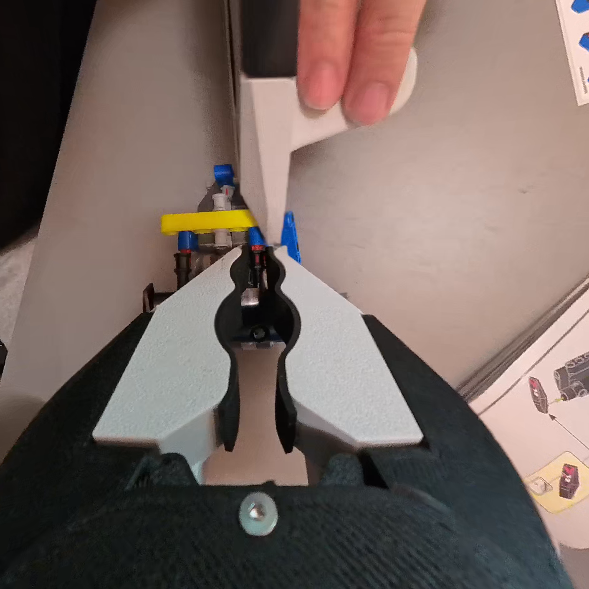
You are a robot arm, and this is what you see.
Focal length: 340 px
- Check if the surface at x=11, y=413 is closer to camera than the surface at x=496, y=8.
- No.
- Check if the surface at x=185, y=314 is closer to camera than the surface at x=344, y=272.
- Yes.
- Check if the surface at x=146, y=420 is closer to camera than the surface at x=254, y=340.
- Yes.
- So how far away from us is the surface at x=494, y=423 in this picture? (in centimetres) Roughly is fine.
- 21 centimeters.
- Could you tell me how far apart the surface at x=494, y=423 and the surface at x=146, y=420 really are? (in centimetres) Roughly is fine.
- 20 centimeters.
